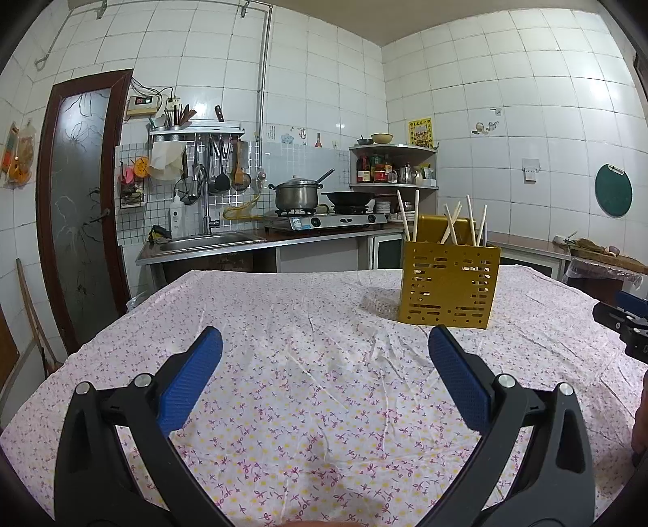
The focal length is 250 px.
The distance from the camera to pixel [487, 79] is 128.8cm.
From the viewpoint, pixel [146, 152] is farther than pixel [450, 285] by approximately 77.0cm.
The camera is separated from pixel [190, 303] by 41.5cm.
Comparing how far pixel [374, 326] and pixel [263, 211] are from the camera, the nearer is pixel [374, 326].
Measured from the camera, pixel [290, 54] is 149.4cm away.
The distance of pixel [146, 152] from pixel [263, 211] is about 89.9cm.
